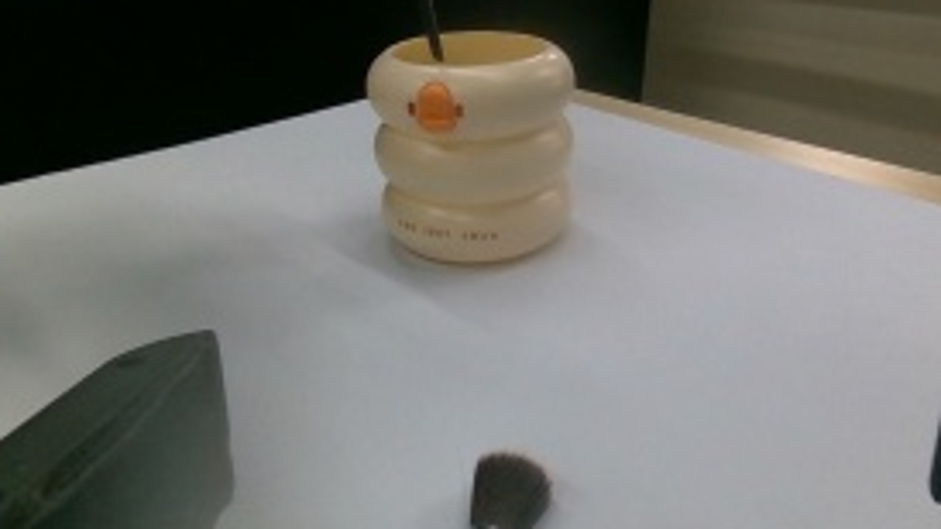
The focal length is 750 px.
(1) Wider than 8 inches? I mean the cream holder. Yes or no?
Solution: no
(2) Which one's nearer, the makeup brush seen at (513, 486) or the cream holder?
Solution: makeup brush
